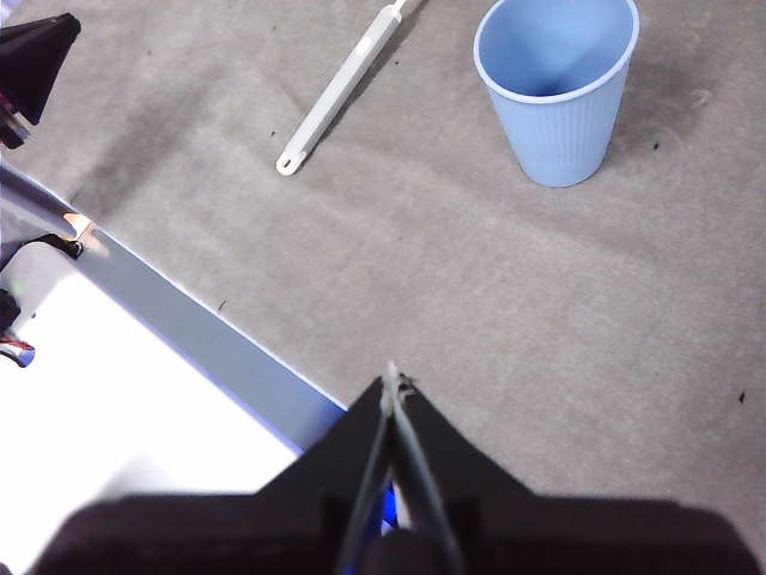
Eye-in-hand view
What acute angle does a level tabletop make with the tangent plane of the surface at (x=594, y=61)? About 81°.
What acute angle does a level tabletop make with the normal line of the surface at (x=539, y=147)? About 8°.
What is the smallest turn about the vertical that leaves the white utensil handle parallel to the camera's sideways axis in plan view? About 52°.
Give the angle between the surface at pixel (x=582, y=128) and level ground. About 83°.
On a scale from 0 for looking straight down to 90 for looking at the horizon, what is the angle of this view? About 28°.
